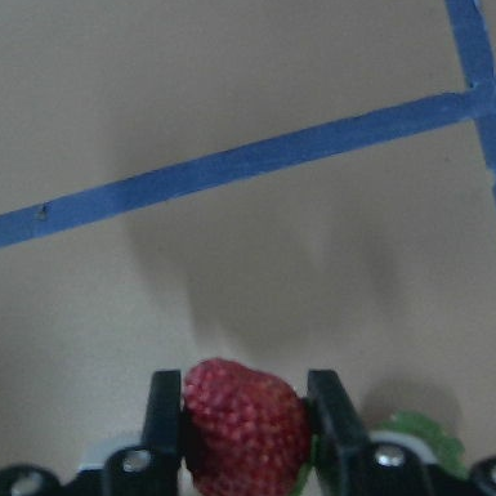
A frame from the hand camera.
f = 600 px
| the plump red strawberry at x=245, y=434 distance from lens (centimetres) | 14.3 |
